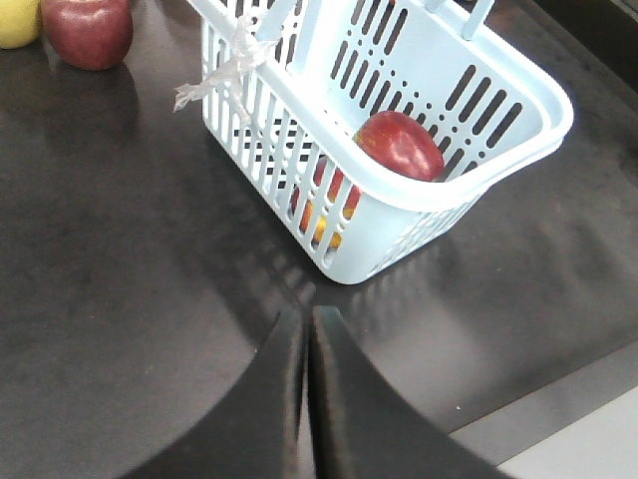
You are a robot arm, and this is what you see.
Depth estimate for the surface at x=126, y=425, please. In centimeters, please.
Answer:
29.5cm
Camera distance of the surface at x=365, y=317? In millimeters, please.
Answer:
380mm
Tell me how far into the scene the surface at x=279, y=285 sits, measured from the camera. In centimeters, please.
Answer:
38.0cm
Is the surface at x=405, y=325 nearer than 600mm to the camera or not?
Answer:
yes
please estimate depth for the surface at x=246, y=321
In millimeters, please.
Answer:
355mm
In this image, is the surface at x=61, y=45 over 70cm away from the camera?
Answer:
no
